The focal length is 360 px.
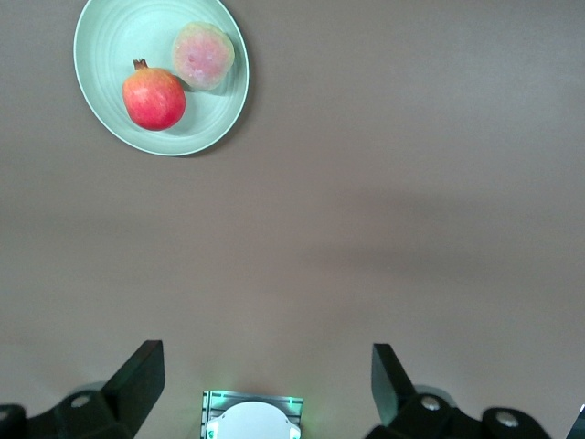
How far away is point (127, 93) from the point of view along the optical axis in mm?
383

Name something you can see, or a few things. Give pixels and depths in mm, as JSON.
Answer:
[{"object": "green plate", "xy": [109, 46], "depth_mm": 466}]

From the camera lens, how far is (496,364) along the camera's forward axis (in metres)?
0.653

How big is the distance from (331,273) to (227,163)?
24.5cm

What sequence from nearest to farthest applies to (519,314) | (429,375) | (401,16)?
(401,16) → (519,314) → (429,375)

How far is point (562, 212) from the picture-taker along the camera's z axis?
22.05 inches

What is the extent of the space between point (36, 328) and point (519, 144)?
33.57 inches

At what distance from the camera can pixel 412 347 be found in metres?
0.638

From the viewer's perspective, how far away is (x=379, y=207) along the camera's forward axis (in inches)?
21.74

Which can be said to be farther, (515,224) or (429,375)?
(429,375)

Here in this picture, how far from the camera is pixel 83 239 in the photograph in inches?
22.20

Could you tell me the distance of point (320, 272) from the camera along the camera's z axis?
0.587 meters

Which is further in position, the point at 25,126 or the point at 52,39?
the point at 25,126

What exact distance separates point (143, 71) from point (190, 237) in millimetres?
262

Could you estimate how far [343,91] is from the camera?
0.499 m

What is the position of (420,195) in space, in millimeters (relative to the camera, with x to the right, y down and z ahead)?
(194, -40, 547)

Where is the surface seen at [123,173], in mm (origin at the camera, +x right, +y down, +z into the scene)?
(-258, -72, 530)

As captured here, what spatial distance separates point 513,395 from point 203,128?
74.7 centimetres
